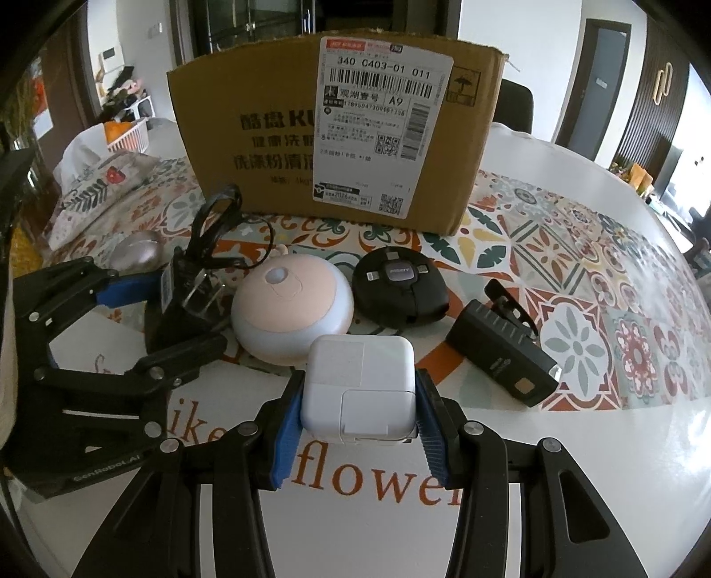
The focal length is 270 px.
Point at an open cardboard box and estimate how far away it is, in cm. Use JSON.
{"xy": [338, 129], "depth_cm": 14.9}
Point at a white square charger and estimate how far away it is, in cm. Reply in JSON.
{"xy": [360, 391], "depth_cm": 9.9}
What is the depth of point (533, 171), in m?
0.319
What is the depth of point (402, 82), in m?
0.115
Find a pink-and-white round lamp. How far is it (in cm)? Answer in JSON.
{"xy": [293, 311], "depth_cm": 13.4}
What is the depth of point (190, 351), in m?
0.115
